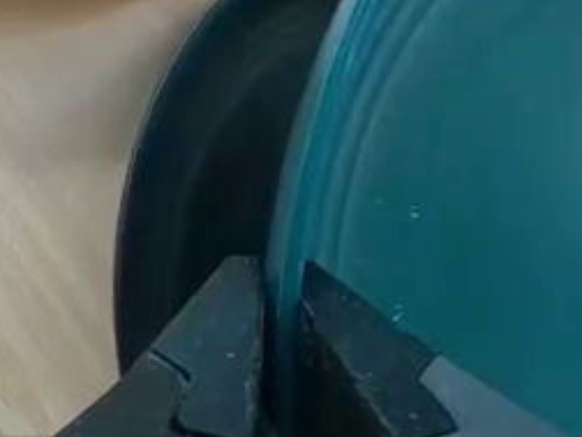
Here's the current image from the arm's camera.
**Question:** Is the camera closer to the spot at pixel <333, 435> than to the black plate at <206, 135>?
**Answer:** Yes

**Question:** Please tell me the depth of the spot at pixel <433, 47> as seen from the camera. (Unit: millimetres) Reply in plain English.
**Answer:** Relative to the camera, the spot at pixel <433, 47> sits at a depth of 123 mm.

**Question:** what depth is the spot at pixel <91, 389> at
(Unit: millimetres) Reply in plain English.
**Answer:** Along the camera's viewing axis, the spot at pixel <91, 389> is 163 mm out.

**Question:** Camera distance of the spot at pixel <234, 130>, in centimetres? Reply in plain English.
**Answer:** From the viewpoint of this photo, the spot at pixel <234, 130> is 18.0 cm away.

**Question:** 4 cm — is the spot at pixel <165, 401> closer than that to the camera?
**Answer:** No

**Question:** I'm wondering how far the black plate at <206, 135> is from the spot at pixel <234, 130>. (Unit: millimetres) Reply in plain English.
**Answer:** The real-world distance between the spot at pixel <234, 130> and the black plate at <206, 135> is approximately 8 mm.

